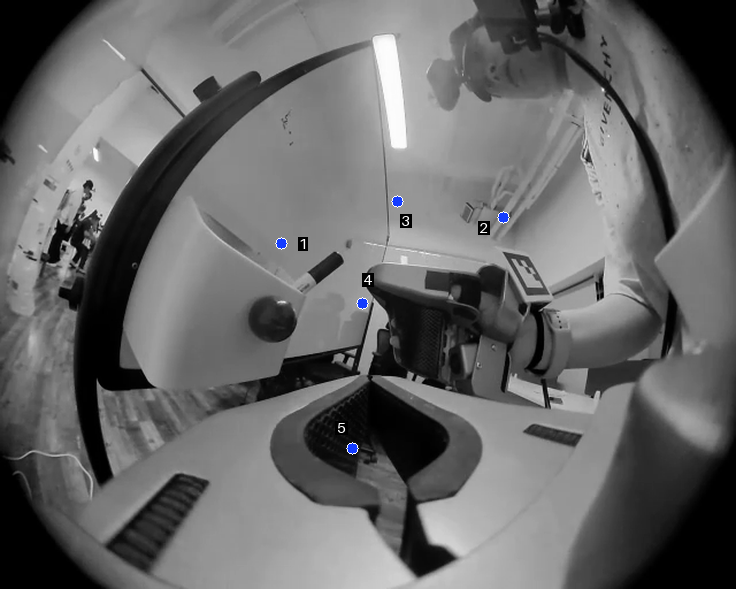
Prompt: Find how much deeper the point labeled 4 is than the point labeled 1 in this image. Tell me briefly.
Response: Around 75.5 centimetres deeper.

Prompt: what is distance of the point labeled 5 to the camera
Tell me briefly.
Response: Depth: 6.3 centimetres.

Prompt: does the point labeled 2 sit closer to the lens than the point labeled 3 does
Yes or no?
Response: yes

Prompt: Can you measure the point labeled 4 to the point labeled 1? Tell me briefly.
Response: Looks like 77.6 centimetres.

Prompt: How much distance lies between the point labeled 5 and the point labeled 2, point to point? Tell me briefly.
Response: About 313.4 centimetres apart.

